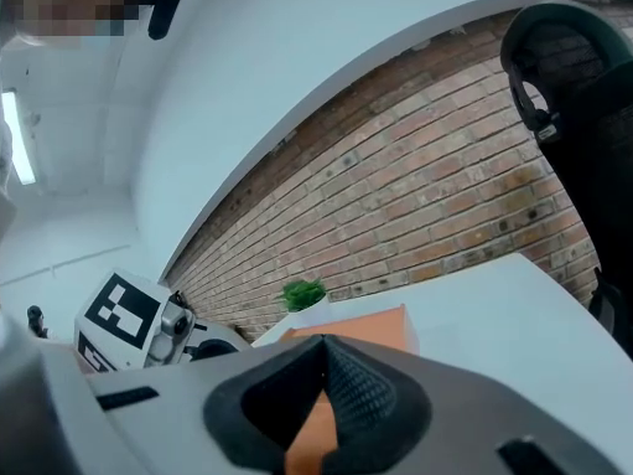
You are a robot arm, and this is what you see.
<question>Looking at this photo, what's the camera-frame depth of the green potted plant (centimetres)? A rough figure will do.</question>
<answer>44 cm</answer>
